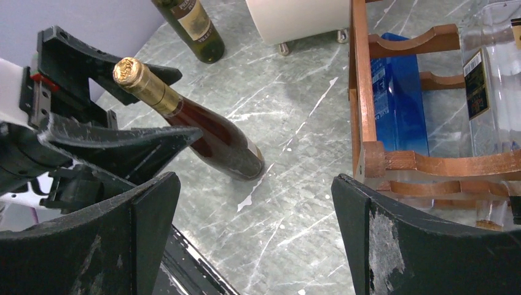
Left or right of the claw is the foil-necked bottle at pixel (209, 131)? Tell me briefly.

Left for the foil-necked bottle at pixel (209, 131).

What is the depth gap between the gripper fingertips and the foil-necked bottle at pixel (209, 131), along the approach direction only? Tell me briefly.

5.6 in ahead.

